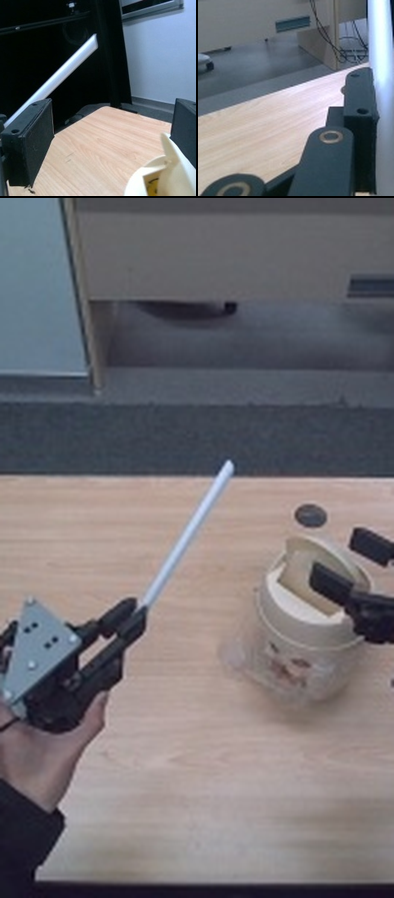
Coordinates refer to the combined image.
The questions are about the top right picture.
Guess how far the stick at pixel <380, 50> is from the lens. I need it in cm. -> 9.9 cm
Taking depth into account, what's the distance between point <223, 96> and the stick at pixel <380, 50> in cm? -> 167.7 cm
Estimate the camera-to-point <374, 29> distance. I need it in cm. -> 10.7 cm
